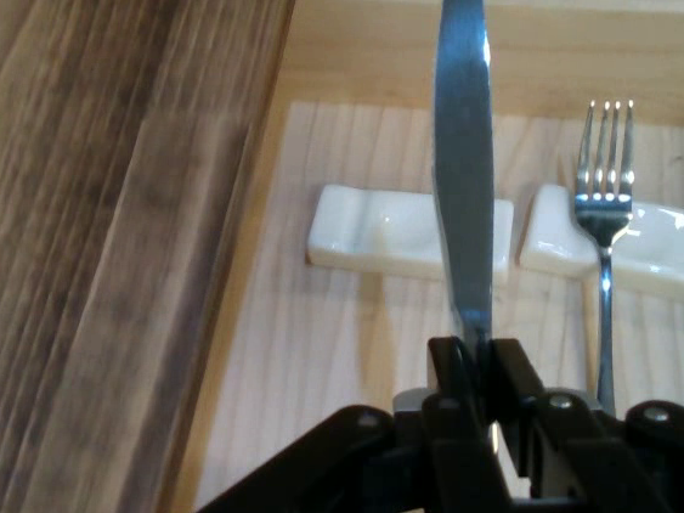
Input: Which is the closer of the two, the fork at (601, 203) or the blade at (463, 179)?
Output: The blade.
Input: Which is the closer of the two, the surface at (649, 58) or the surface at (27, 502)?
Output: The surface at (27, 502).
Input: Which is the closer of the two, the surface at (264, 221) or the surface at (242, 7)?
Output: The surface at (242, 7).
